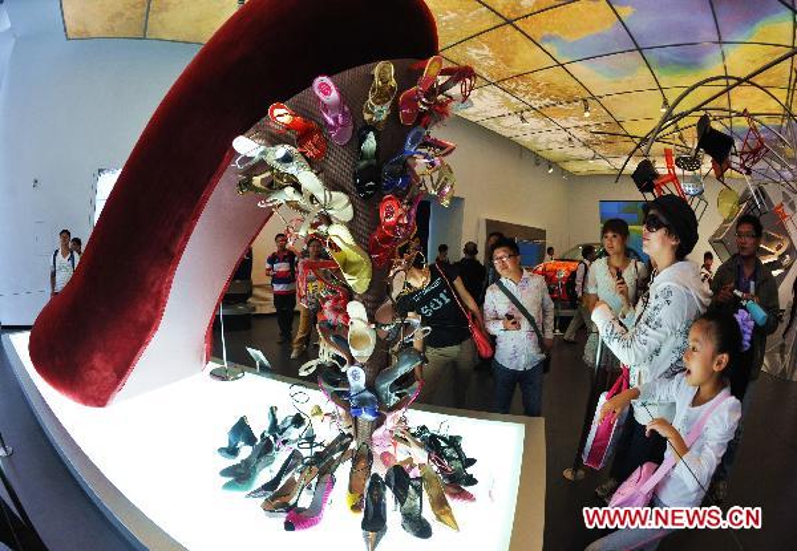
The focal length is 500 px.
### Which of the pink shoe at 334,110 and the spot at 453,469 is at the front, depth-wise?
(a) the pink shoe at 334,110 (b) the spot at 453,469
(a) the pink shoe at 334,110

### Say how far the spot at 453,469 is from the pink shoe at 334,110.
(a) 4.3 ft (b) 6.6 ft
(a) 4.3 ft

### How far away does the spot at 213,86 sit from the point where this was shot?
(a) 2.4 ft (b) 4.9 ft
(b) 4.9 ft

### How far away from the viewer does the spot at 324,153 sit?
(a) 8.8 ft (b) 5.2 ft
(b) 5.2 ft

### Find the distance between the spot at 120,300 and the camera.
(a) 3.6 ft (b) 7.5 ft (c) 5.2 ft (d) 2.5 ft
(c) 5.2 ft

